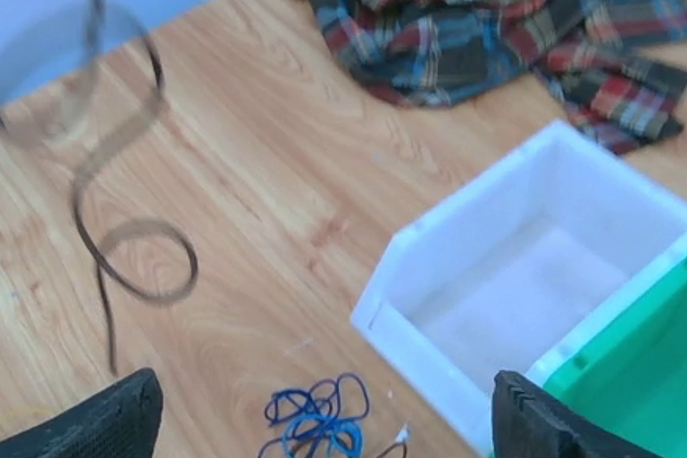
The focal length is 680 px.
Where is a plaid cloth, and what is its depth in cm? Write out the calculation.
Location: (455, 5)
Edge pixels: (325, 39), (679, 39)
Apparent size = 679 − 325 = 354 px
True size ≈ 30.5 cm
Distance = focal length × true size ÷ apparent size = 680 × 30.5 ÷ 354 = 58.6 cm
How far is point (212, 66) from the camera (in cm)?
62.0
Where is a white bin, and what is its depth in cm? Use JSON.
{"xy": [515, 270], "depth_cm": 46.6}
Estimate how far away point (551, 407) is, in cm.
11.9
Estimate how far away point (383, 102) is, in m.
0.572
